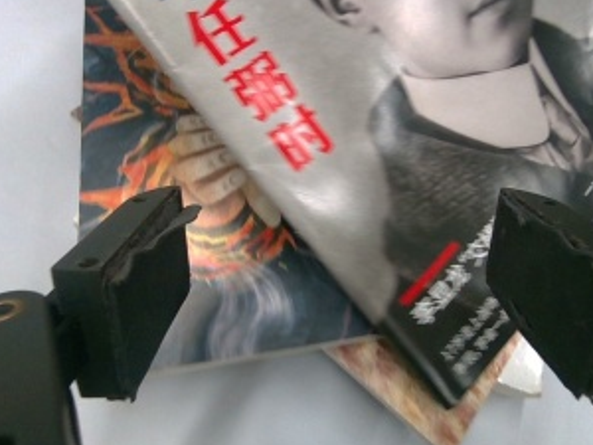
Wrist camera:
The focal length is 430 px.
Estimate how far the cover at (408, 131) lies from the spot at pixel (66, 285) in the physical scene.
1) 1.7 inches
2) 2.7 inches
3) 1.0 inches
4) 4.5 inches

4)

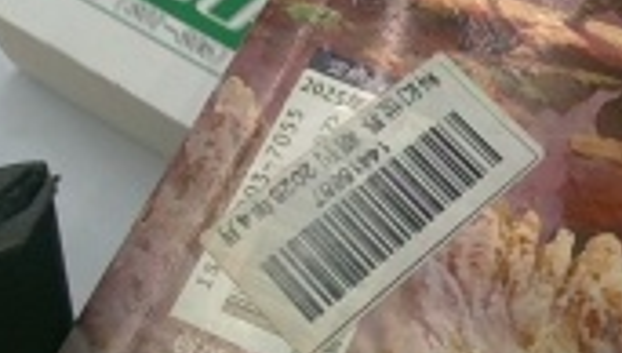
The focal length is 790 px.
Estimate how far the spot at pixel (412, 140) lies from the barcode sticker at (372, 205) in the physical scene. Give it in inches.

0.4 inches

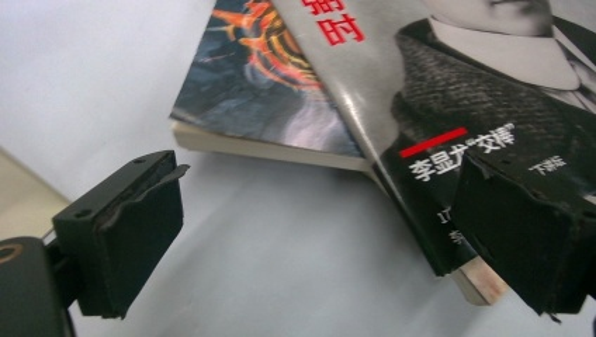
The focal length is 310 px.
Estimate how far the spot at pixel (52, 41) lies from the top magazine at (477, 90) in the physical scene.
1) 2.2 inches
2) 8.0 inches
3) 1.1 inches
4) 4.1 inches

2)

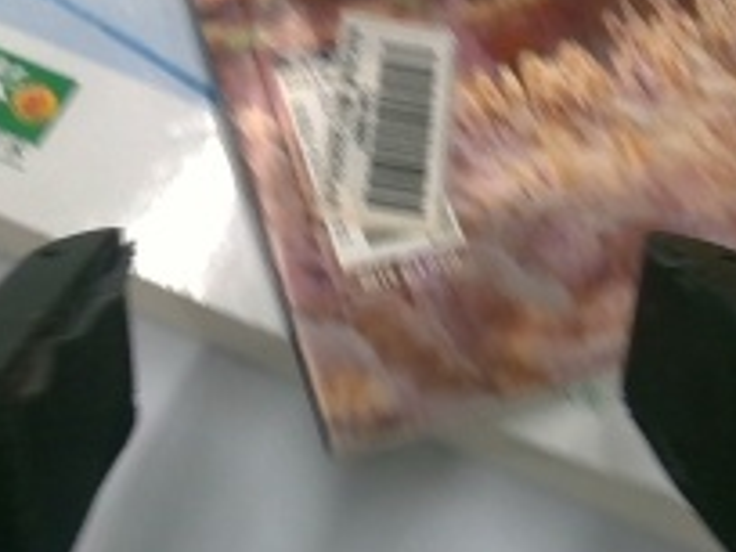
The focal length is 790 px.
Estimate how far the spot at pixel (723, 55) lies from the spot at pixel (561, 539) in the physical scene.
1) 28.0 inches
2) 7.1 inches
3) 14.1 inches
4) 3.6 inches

4)

